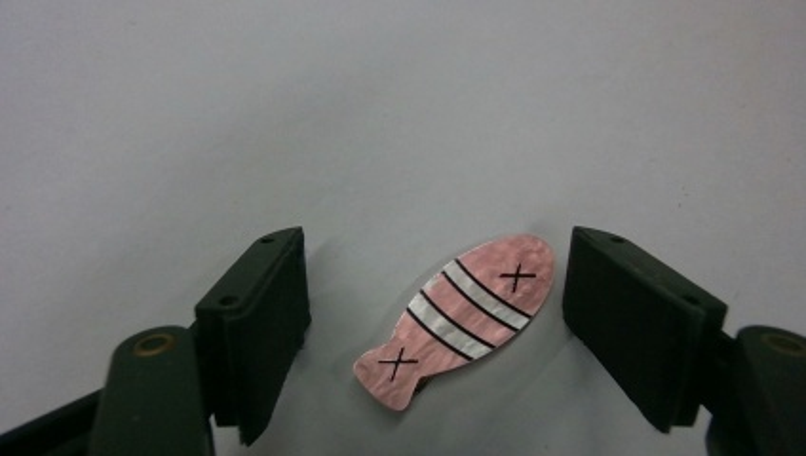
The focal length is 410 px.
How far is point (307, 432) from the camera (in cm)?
9.6
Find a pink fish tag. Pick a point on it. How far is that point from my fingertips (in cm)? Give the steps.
Where the fingertips would meet: at (438, 255), depth ≈ 11.4 cm
Pink fish tag: at (478, 303), depth ≈ 10.3 cm
Ahead = object depth - fingertip depth = 10.3 - 11.4 = -1.1 cm
Right of the fingertips ≈ 0.9 cm
Down from the fingertips ≈ 1.1 cm
Distance = √(ahead² + right² + down²) = √((-1.1)² + 0.9² + 1.1²) = 1.8 cm
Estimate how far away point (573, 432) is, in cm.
9.7
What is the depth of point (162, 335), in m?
0.063
